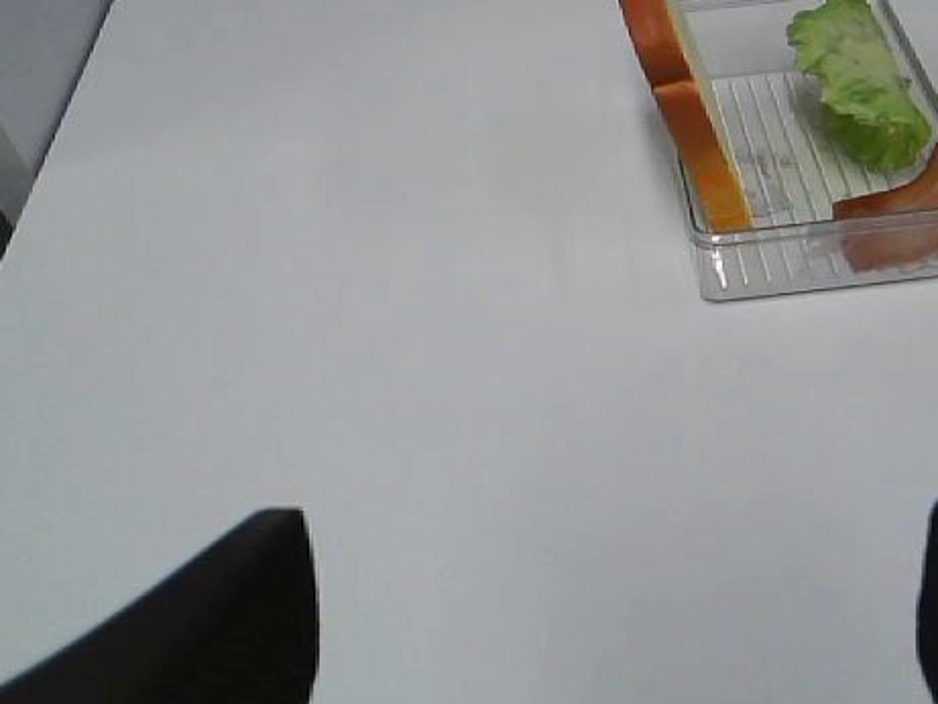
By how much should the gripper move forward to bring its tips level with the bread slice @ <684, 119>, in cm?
34.0 cm
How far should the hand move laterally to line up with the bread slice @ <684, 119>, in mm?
36 mm to the right
